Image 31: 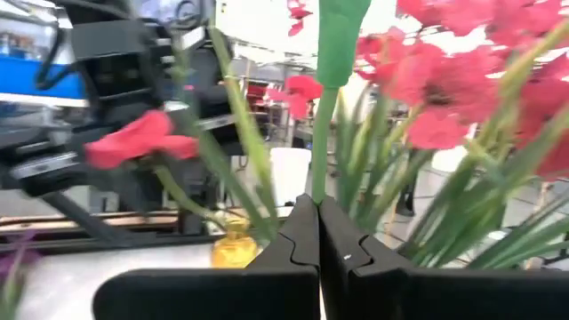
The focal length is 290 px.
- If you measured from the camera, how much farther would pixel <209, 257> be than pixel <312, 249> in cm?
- Pixel <209, 257> is 46.3 centimeters farther back.
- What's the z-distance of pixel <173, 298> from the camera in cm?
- I'd estimate 3.5 centimeters.
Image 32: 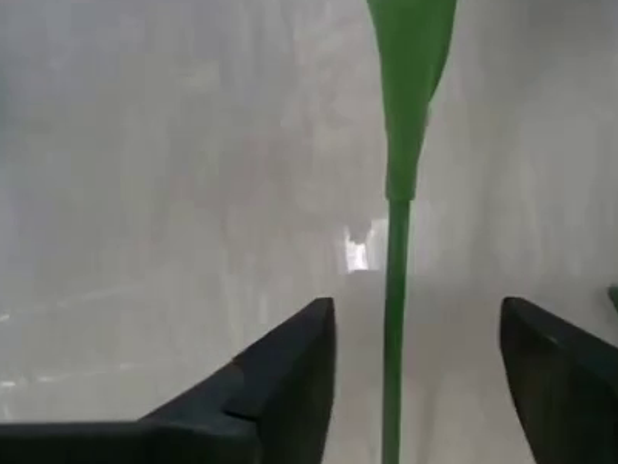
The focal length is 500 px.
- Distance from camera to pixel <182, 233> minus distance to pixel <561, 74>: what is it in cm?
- 4.2 centimeters.
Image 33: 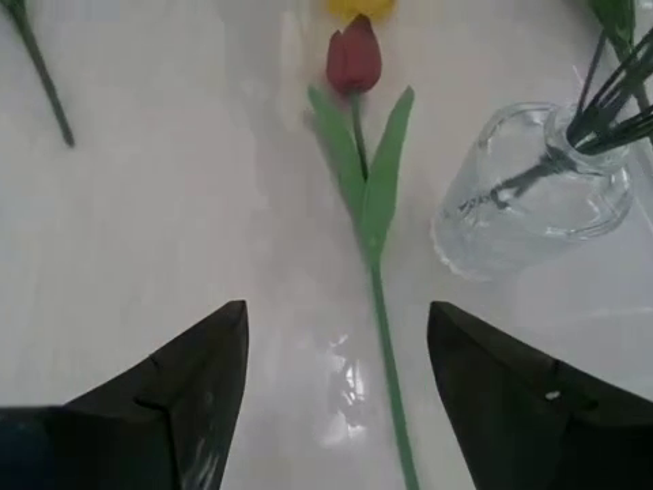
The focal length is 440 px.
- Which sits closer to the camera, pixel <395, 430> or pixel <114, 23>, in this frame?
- Pixel <395, 430> is nearer the lens.
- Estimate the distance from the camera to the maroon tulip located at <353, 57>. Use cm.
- It's 27.2 centimeters away.
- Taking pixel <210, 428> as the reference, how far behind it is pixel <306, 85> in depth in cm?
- Depth difference is 22.3 centimeters.
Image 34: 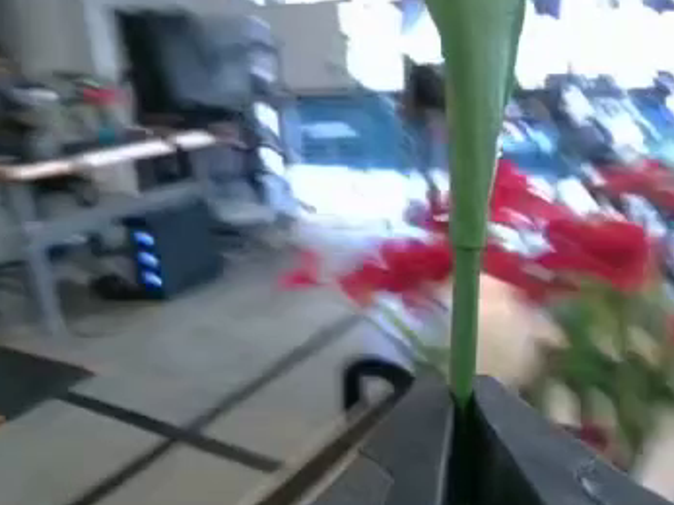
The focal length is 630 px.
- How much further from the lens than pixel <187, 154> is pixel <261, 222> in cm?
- About 70.6 centimeters.
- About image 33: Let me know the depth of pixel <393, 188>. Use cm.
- It's about 25.2 centimeters away.
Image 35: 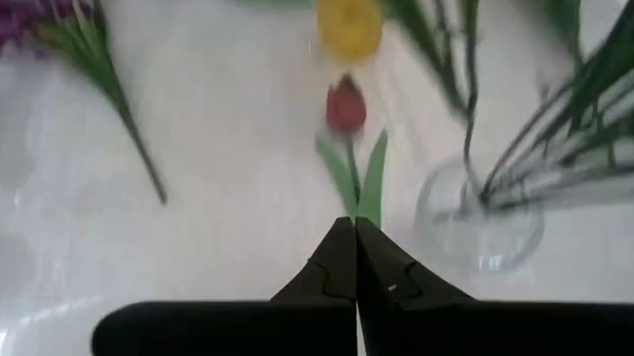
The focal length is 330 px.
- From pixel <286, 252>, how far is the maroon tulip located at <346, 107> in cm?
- Somewhere around 13.1 centimeters.
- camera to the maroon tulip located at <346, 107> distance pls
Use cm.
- It's about 28.1 centimeters away.
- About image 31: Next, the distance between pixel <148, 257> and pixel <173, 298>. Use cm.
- Approximately 54.0 centimeters.
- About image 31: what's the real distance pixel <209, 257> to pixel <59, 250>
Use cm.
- It's about 24.3 centimeters.
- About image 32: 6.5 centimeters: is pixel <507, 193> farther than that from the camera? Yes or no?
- yes
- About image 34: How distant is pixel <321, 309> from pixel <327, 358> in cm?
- Roughly 52.3 centimeters in a straight line.
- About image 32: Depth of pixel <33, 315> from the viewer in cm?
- The camera is 19.6 centimeters from pixel <33, 315>.
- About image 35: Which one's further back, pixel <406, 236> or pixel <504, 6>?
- Farther: pixel <504, 6>
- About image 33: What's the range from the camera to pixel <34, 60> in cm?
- 26.0 centimeters, roughly.
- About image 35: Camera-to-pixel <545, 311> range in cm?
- Maybe 3.5 centimeters.
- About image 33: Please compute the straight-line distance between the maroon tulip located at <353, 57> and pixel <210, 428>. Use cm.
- roughly 24.9 centimeters
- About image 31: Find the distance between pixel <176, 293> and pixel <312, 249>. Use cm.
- My estimate is 3.6 centimeters.
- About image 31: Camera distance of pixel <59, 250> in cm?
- About 47.1 centimeters from the camera.
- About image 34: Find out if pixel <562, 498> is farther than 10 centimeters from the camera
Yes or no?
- no
